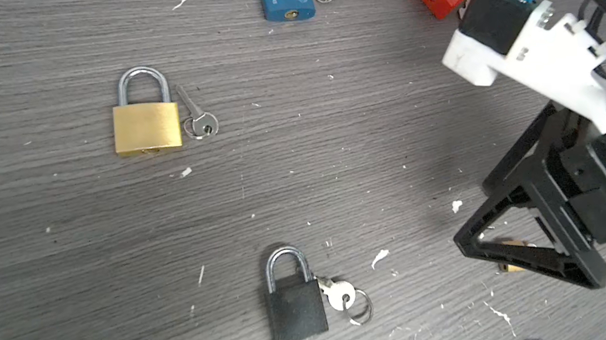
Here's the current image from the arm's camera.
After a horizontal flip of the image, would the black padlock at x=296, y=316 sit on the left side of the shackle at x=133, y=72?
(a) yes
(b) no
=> (a)
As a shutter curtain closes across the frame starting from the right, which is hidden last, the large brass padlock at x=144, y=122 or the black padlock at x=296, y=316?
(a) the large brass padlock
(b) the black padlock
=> (a)
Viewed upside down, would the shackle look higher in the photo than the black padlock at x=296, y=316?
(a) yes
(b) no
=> (b)
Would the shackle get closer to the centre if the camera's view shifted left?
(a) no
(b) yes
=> (b)
